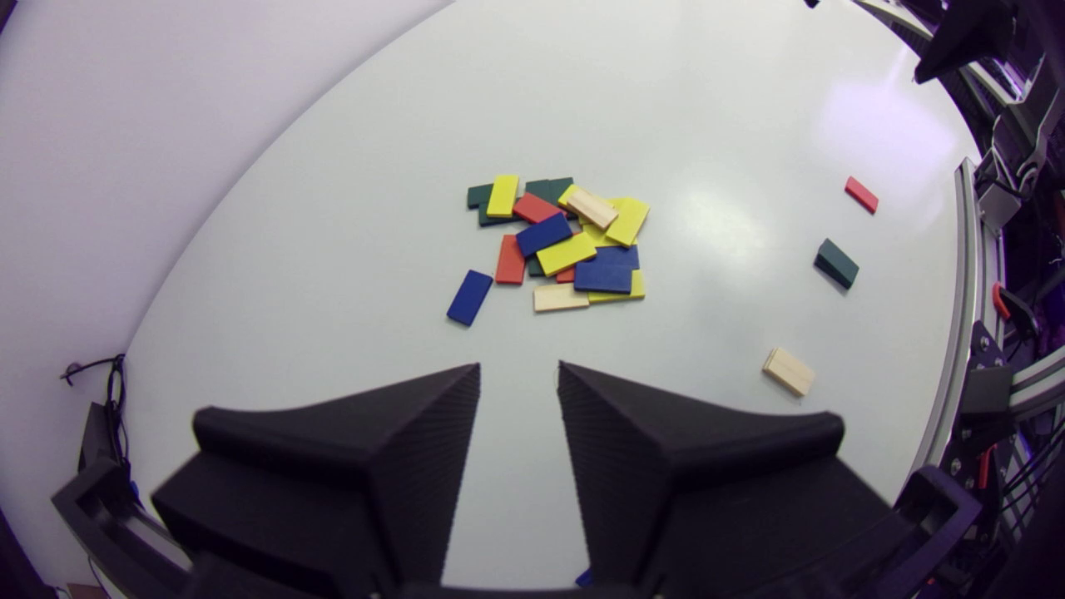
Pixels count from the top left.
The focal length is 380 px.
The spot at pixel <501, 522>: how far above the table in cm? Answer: Its height is 0.0cm.
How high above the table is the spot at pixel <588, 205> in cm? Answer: Its height is 1.6cm.
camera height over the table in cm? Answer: The camera is at 26.4cm.
